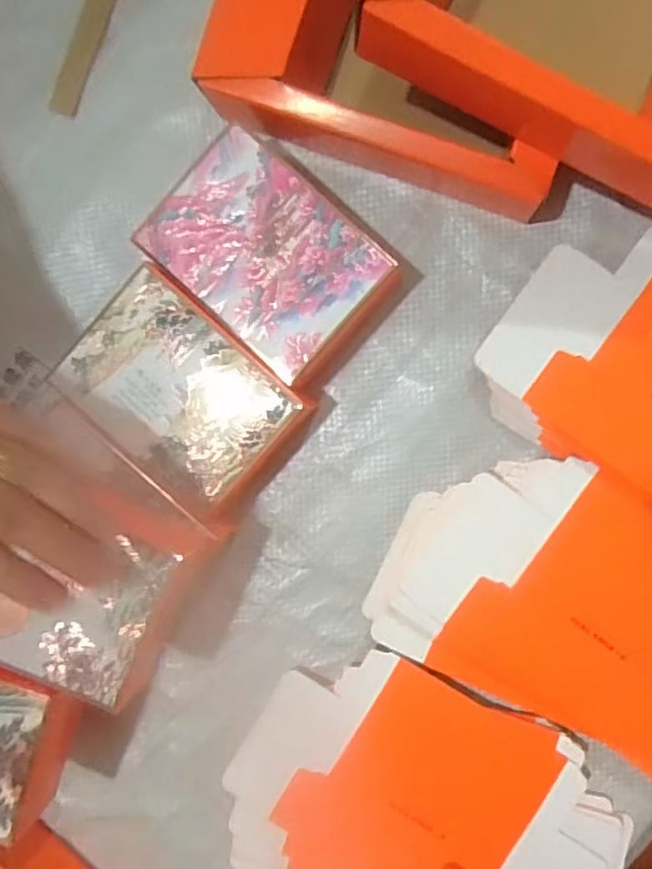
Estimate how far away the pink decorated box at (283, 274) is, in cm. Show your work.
Endpoints: (183, 175), (356, 334)
True span ~ 14.4 cm
Span in pixels = sqrt((356 - 183)**2 + (334 - 175)**2) = 235 px
Focal length ~ 660 px
Depth = focal length * true span / span in pixels = 660 * 14.4 / 235 = 40.4 cm
